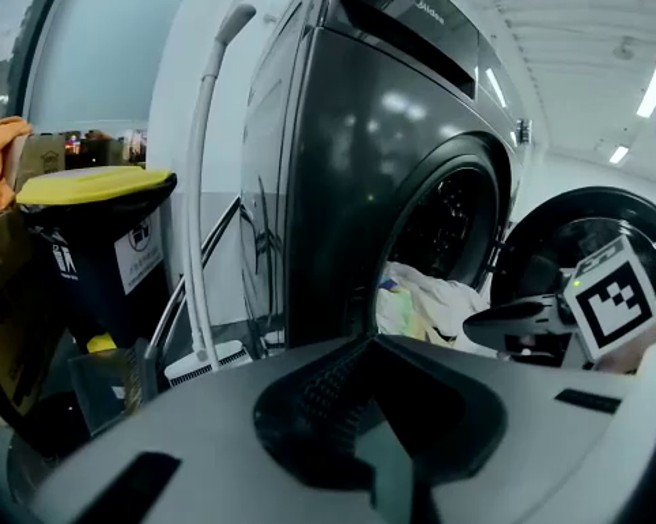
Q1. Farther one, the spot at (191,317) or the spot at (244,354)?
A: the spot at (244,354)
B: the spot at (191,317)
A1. A

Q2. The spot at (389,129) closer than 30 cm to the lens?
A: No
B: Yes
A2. B

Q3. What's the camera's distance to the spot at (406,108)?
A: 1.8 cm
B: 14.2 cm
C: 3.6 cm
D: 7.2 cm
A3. B

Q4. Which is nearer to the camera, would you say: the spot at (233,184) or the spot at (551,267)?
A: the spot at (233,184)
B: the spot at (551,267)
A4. B

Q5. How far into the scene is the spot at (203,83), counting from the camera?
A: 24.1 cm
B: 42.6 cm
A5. A

